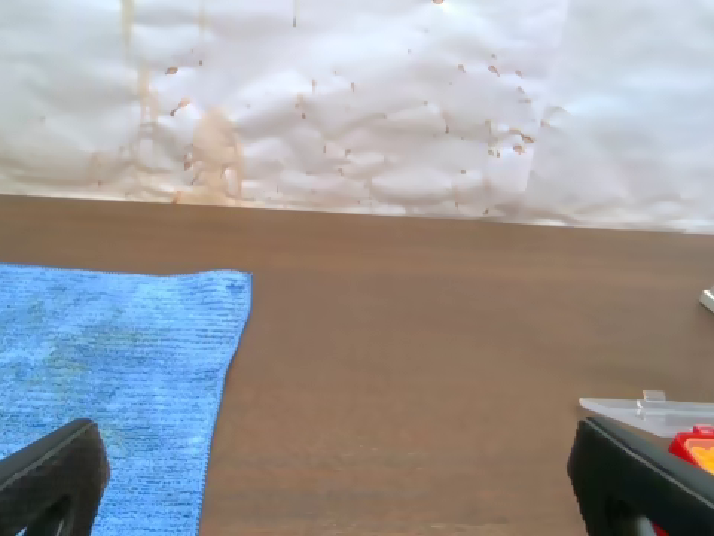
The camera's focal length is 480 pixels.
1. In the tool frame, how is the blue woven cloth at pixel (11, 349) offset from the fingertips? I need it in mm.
247 mm to the left; 136 mm down; 204 mm forward.
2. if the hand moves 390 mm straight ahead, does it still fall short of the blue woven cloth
No.
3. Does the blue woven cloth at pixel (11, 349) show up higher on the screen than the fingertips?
Yes.
